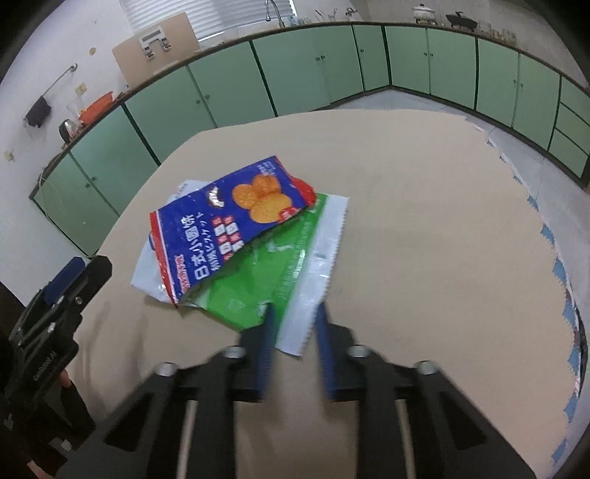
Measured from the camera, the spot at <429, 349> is ten centimetres away.
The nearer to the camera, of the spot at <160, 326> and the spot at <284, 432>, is the spot at <284, 432>.
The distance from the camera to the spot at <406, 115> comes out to twenty-six centimetres.
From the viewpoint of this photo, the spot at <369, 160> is twenty-one centimetres away.
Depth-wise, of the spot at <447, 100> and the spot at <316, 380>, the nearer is the spot at <316, 380>.
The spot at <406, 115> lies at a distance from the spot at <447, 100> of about one hundred ninety-eight centimetres.
